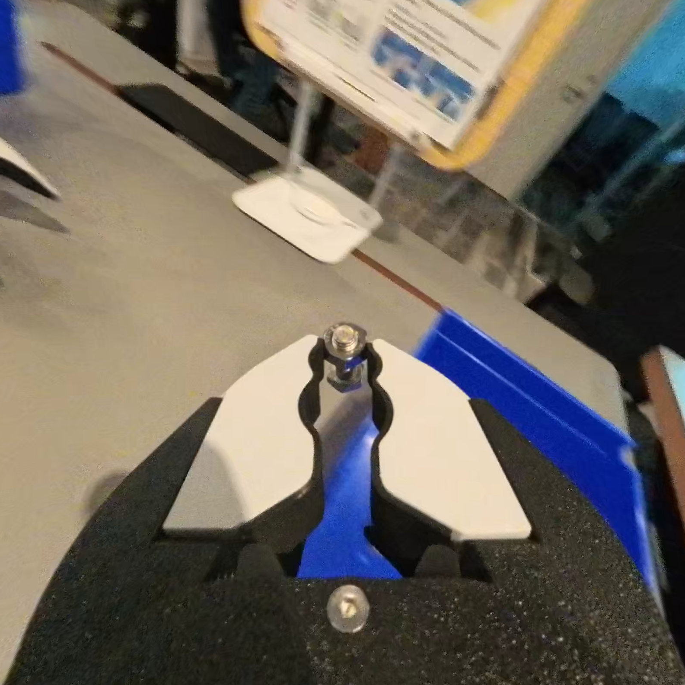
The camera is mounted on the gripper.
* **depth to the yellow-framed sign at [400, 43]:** 16.1 inches
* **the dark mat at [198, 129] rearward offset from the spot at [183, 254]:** 7.5 inches
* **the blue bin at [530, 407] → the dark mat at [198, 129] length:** 24.7 inches
